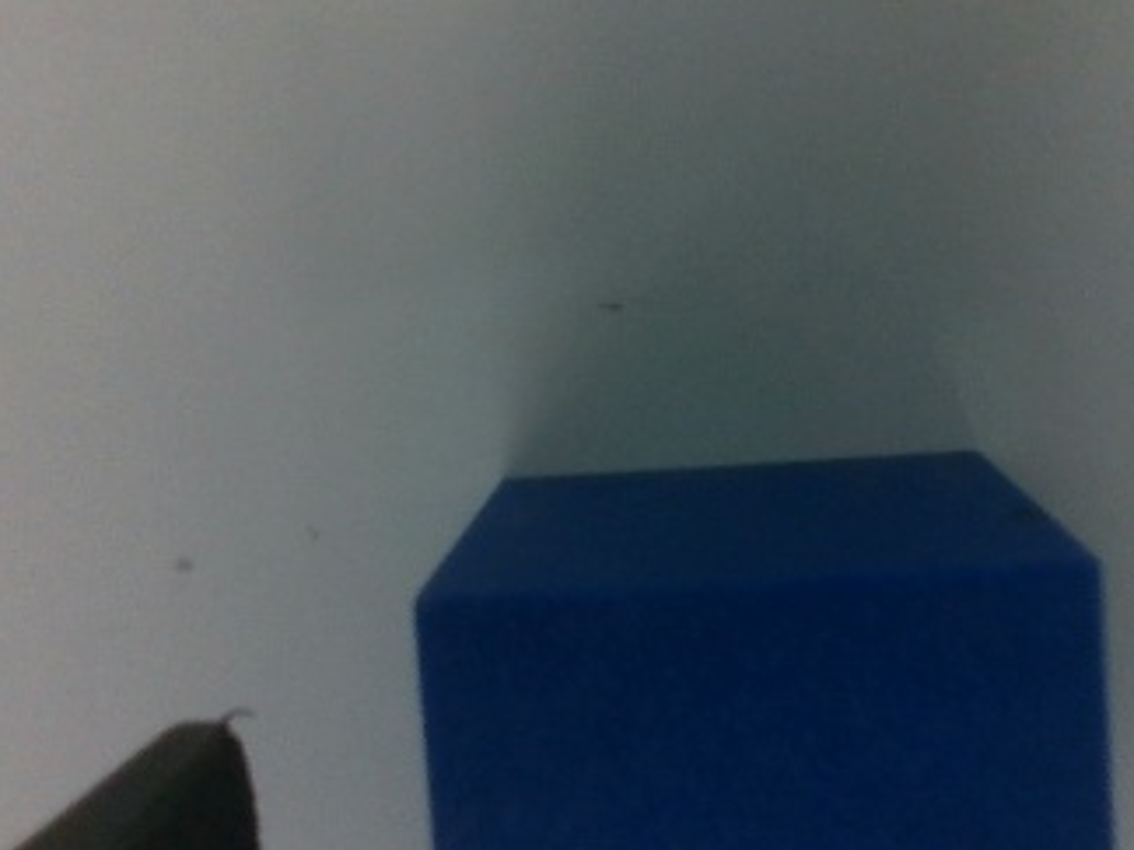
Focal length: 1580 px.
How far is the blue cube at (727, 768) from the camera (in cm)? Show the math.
Physical span ≈ 5.1 cm
Endpoints: (432, 784), (1103, 748)
Span in the image = √((1103 - 432)² + (784 - 748)²) = 672 px
Distance = focal length · physical span / span in the image = 1580 · 5.1 / 672 = 12.0 cm
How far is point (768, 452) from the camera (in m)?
0.163
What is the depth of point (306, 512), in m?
0.165
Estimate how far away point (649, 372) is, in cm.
16.2
